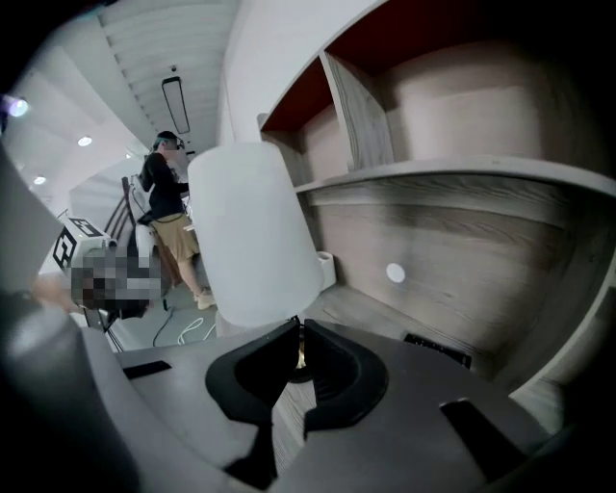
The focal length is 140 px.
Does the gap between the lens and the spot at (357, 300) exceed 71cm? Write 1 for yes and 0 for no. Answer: 0
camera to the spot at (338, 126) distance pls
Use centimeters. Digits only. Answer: 29.8
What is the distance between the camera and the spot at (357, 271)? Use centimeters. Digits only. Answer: 43.8
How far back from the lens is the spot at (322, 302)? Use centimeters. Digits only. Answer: 44.3
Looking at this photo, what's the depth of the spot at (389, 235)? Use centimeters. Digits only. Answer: 30.8
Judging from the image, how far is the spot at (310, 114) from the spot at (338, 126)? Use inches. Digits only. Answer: 4.0
